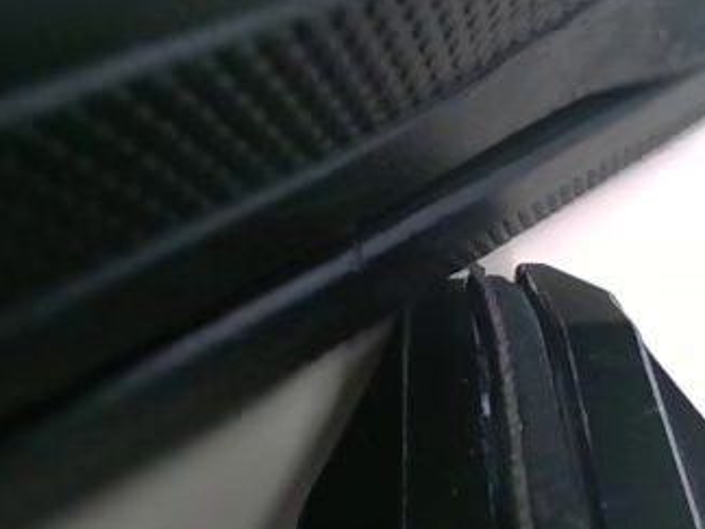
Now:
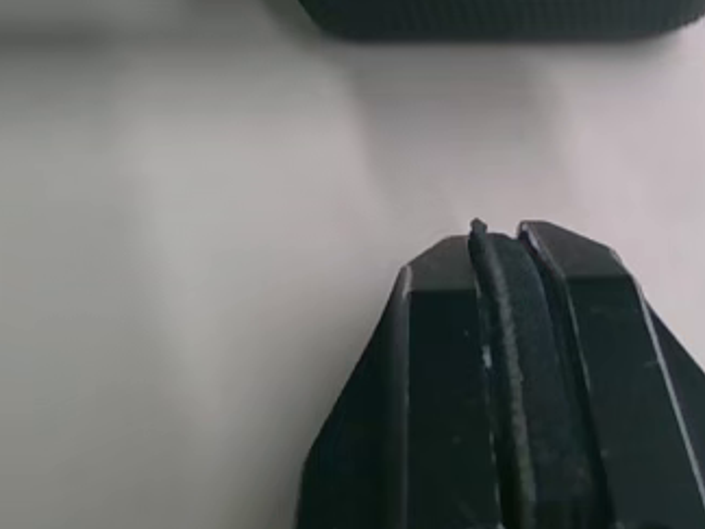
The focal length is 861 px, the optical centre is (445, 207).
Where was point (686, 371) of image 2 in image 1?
on the gripper
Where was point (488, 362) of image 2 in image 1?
on the gripper
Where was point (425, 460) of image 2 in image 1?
on the gripper
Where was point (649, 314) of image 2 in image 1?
on the gripper
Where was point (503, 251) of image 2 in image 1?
on the gripper
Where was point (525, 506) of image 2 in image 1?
on the gripper
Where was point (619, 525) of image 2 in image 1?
on the gripper
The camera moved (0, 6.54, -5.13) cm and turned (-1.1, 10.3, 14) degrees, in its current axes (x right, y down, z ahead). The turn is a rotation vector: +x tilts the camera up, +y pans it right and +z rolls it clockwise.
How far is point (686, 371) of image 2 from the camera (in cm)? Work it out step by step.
In image 1: it moves with the camera, so can't triangulate
Depth ≈ 6.8 cm
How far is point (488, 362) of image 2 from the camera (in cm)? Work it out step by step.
In image 1: it moves with the camera, so can't triangulate
Depth ≈ 6.7 cm
